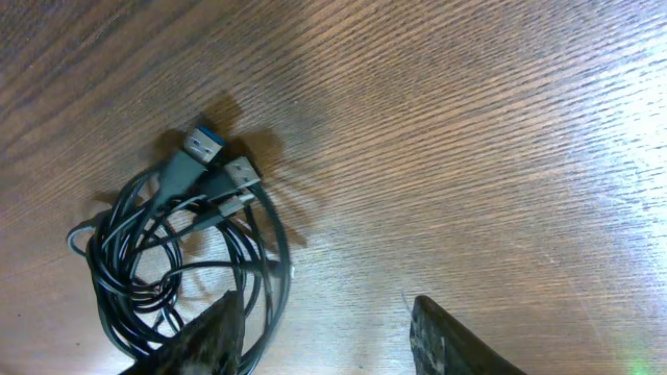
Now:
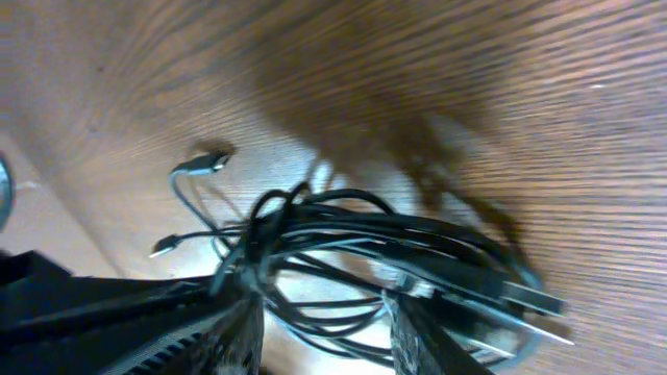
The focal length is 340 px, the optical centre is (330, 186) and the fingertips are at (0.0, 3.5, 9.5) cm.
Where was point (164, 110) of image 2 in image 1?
[27, 175]
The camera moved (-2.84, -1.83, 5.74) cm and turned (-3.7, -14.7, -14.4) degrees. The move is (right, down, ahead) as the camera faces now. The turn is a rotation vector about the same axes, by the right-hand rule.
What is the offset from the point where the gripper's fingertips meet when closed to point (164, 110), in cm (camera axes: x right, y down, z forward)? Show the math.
Match in image 1: (27, 175)
Lens distortion: small
Corrected for the turn = (27, 175) rotated by (3.7, 14.7, 14.4) degrees = (166, 103)
Shift in y = 103 − 110 = -7 px, too small to triangulate
Estimated depth ≈ 20.9 cm
Right of the camera = (x − centre x) × depth ÷ focal length = (164 − 330) × 20.9 ÷ 340 = -10.2 cm
Down from the camera = (y − centre y) × depth ÷ focal length = (110 − 186) × 20.9 ÷ 340 = -4.7 cm
Offset = (right, down, depth) − fingertips = (-10.2, -4.7, 20.9) − (0.0, 3.5, 9.5) = (-10.2, -8.2, 11.4) cm
Between the fingers? no
